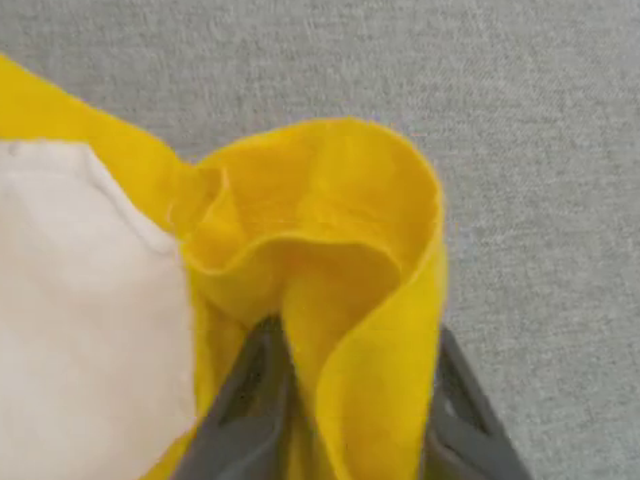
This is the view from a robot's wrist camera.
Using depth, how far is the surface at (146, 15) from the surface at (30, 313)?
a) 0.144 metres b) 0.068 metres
b
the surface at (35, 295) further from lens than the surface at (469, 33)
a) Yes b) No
b
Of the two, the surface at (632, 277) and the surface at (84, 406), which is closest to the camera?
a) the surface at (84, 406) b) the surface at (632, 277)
a
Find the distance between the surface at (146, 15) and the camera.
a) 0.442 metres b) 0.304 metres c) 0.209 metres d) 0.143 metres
d
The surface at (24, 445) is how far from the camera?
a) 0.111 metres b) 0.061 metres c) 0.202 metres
a
